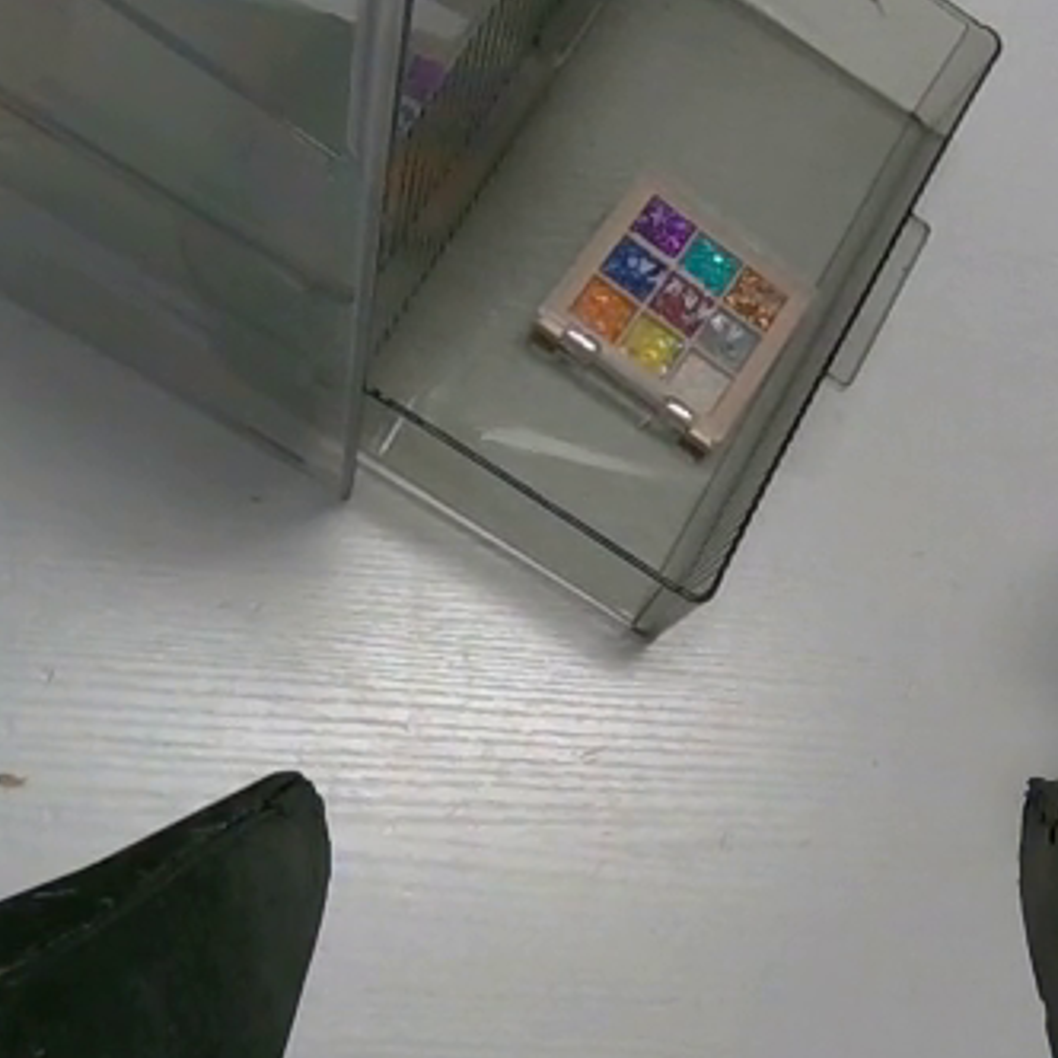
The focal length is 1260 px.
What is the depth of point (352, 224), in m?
0.239
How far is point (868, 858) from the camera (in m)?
0.399
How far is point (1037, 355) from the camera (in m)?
0.465
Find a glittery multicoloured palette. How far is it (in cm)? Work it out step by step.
Location: (677, 310)
Edge pixels: (587, 250), (762, 378)
Size in pixels = sqrt((762 - 587)^2 + (378 - 250)^2) = 217 px
Real size: about 7.0 cm
Distance = focal length * real size / size in pixels = 1260 * 7.0 / 217 = 40.6 cm
